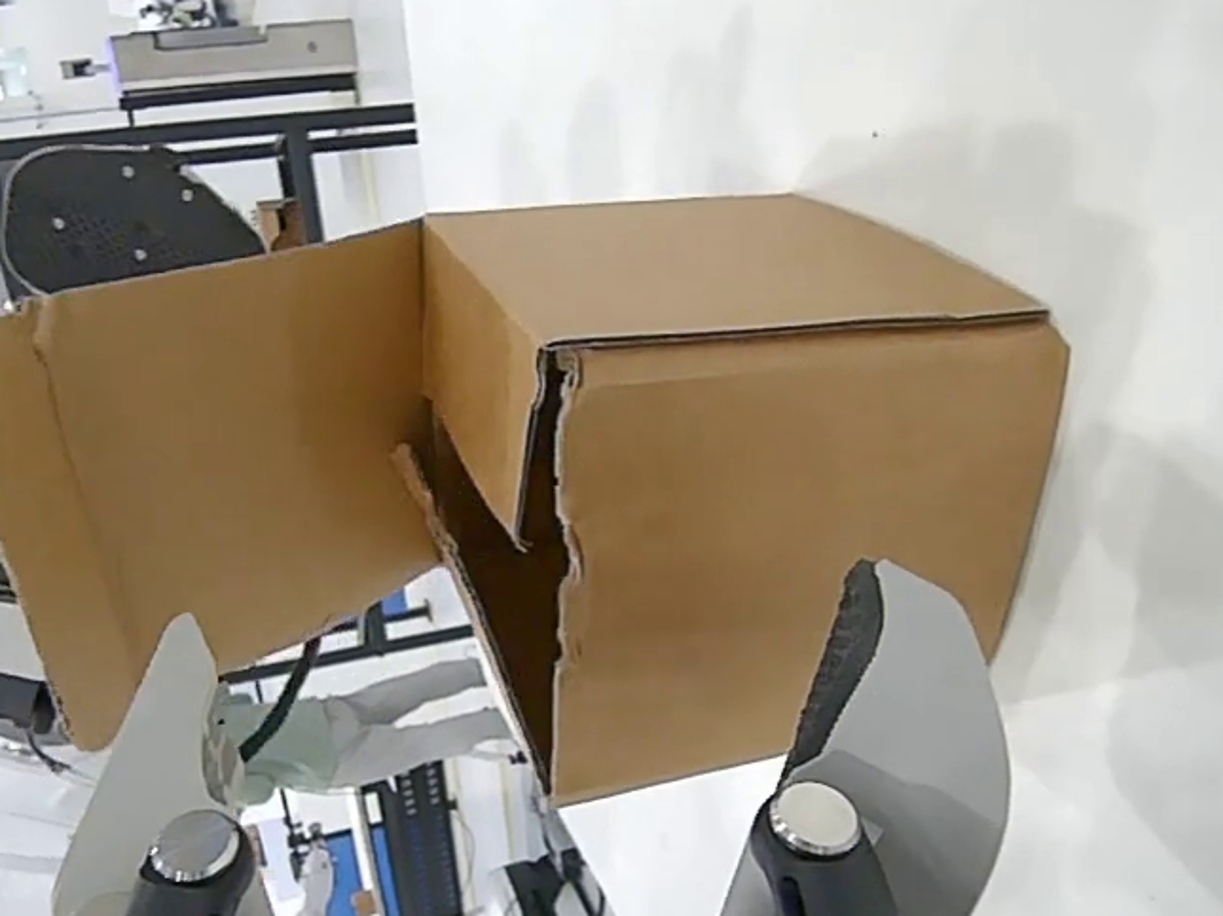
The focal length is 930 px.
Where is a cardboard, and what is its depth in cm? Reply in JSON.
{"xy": [645, 421], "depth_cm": 12.1}
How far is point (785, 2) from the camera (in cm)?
19.1
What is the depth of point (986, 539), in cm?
14.7
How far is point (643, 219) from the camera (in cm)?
16.9
